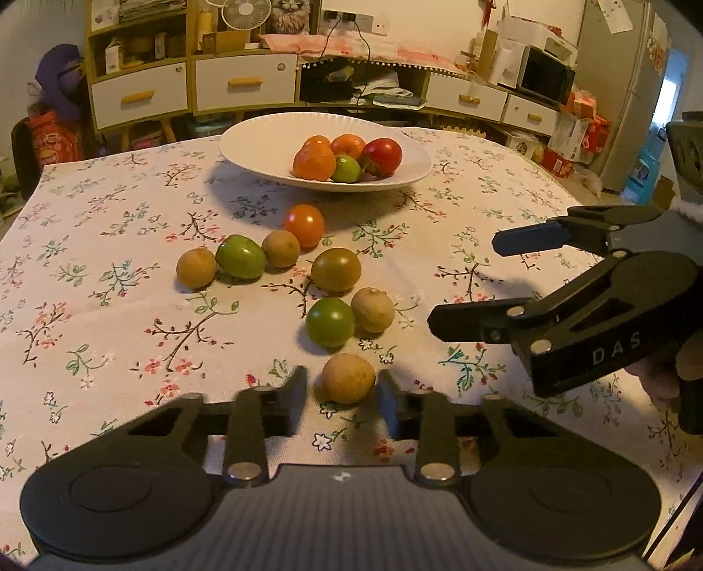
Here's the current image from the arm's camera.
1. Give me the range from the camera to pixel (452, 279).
22.9 cm.
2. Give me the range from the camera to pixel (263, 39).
88.2 cm.
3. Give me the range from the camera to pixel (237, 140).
28.9 cm.
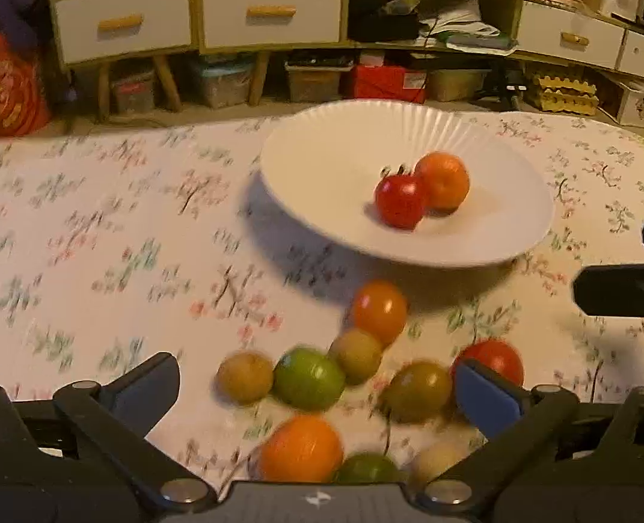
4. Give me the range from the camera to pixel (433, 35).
111.0 cm.
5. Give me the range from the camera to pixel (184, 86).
117.3 cm.
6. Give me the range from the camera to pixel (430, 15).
111.6 cm.
